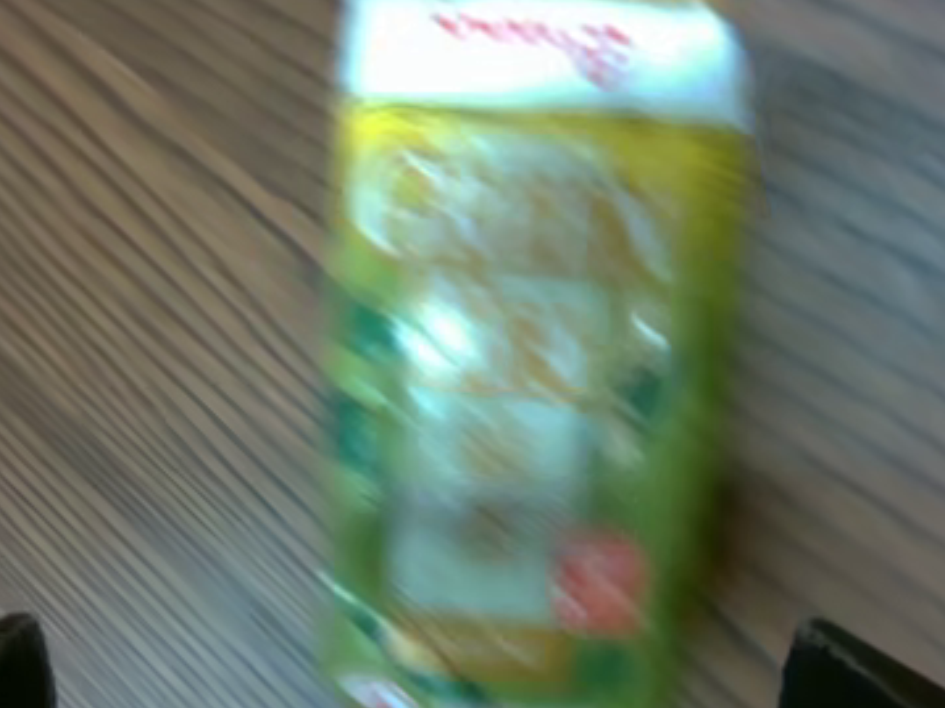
- the packet left/right of gripper: Right.
- end effector approach offset of the packet: 2.2 inches.
- the packet up/down from approach axis (gripper frame): Up 2.0 inches.
